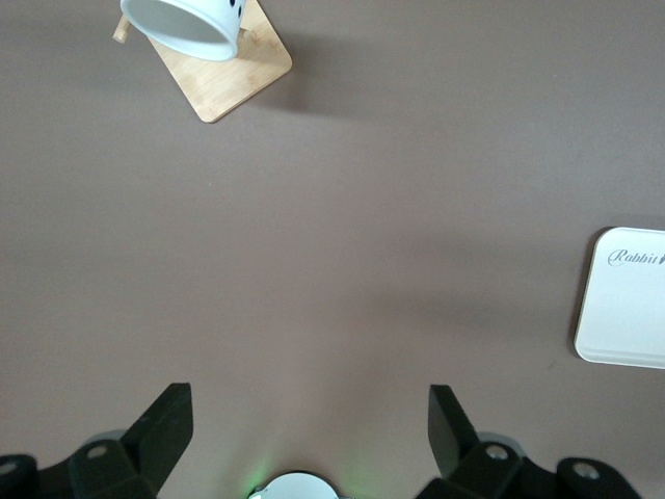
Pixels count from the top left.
The forward distance from the fingertips along the tool axis to the cup at column 197, row 35 is 9.3 inches.
Measured against the claw, the cup at column 197, row 35 lies left.
